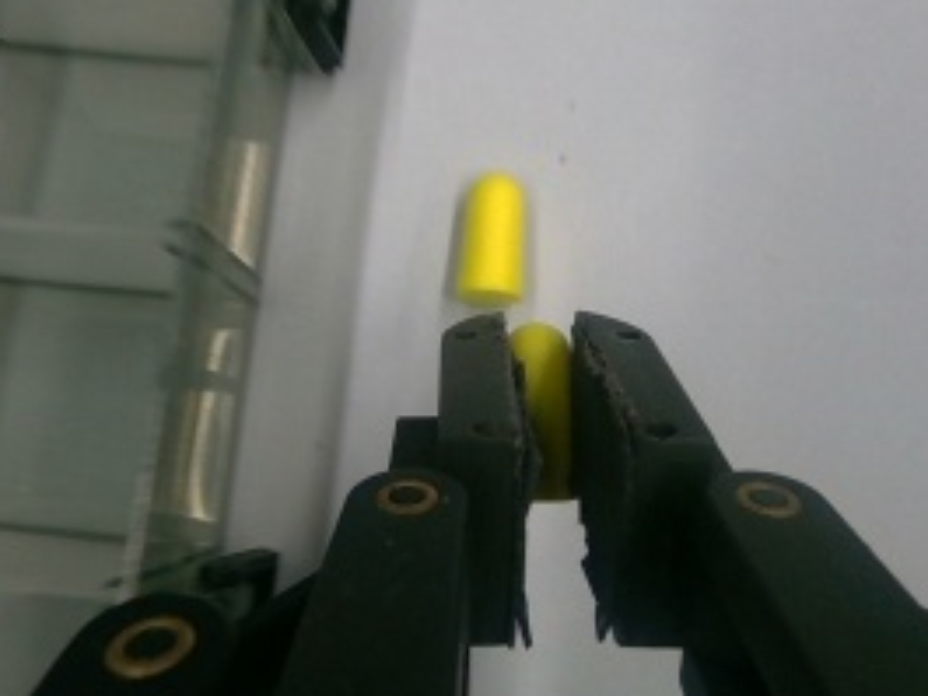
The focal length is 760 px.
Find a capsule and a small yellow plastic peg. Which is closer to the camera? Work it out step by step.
Capsule: pixel (492, 267), depth ≈ 13.7 cm
Small yellow plastic peg: pixel (537, 341), depth ≈ 9.3 cm
Compare the depths: 9.3 < 13.7
Closer to the camera: small yellow plastic peg
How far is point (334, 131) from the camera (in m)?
0.154
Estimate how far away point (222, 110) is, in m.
0.113
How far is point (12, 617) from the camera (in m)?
0.138
